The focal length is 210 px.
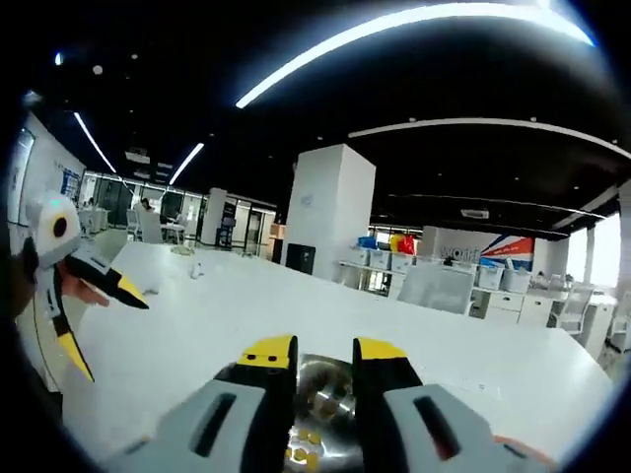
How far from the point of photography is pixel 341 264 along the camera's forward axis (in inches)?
115.29

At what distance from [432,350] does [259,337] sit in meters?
0.43

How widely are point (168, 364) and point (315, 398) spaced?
0.25 m

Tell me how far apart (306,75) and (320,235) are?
2.17 metres

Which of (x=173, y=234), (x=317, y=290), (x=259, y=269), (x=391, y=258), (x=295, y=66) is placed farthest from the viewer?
(x=173, y=234)

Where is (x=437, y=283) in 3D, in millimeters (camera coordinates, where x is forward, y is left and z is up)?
(1130, -691, -282)

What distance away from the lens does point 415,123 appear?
88.38 inches

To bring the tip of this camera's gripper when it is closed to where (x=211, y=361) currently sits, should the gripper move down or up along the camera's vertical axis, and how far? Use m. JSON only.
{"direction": "down", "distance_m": 0.160}

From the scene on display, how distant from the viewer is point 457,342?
0.47m

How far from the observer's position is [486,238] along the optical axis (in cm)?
604.1

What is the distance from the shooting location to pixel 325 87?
78.51 inches

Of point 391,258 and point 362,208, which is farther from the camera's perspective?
point 362,208

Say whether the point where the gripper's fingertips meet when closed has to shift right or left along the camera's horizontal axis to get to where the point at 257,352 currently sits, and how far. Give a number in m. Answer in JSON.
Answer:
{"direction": "left", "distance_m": 0.041}

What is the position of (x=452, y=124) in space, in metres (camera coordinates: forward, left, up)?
(2.052, -1.660, 1.482)

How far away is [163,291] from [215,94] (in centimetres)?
292.1

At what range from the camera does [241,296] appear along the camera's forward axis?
2.195ft

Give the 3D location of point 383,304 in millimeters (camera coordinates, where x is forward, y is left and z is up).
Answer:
(884, -262, -301)

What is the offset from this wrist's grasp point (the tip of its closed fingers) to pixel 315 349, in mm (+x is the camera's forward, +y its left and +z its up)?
(285, 32, -191)

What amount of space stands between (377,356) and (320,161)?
11.253 ft

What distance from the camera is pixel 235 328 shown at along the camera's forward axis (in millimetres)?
427

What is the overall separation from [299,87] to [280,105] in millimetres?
506

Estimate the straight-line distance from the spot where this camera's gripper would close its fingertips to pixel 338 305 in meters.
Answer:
0.68

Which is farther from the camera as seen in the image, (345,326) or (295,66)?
(295,66)

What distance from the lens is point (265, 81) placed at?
171.4 centimetres

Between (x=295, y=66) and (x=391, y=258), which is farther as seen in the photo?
(x=391, y=258)

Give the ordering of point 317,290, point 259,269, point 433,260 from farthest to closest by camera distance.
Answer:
1. point 433,260
2. point 259,269
3. point 317,290

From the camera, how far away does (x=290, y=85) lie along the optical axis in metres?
2.01
